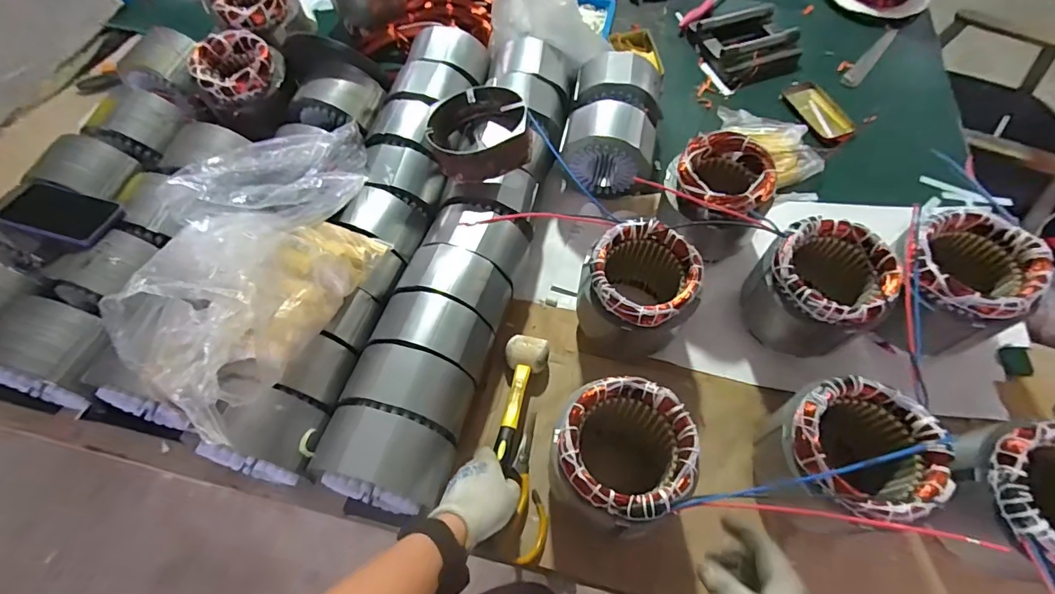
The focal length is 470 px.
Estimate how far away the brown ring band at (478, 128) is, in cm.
70.7
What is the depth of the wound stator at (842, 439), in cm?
52.5
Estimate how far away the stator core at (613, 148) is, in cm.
78.0
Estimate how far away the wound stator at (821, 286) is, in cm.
63.5
